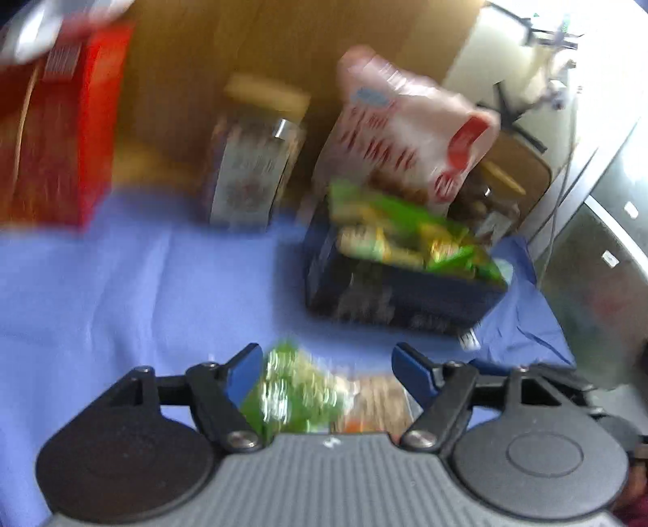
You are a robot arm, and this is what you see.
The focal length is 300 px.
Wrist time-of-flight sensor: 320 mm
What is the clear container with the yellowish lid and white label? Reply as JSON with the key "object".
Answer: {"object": "jar"}
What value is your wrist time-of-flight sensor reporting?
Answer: My wrist time-of-flight sensor reports 320 mm.
Compare point (341,313) with the blue cloth seen at (142,284): which one is closer to the camera?
Answer: blue cloth seen at (142,284)
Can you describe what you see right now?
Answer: A gripper reaches toward a small packet on a table covered in cloth, with a jar, a bag and a box of packets further back.
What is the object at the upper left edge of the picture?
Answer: It is a red box or bag-like package with a white label near its top.
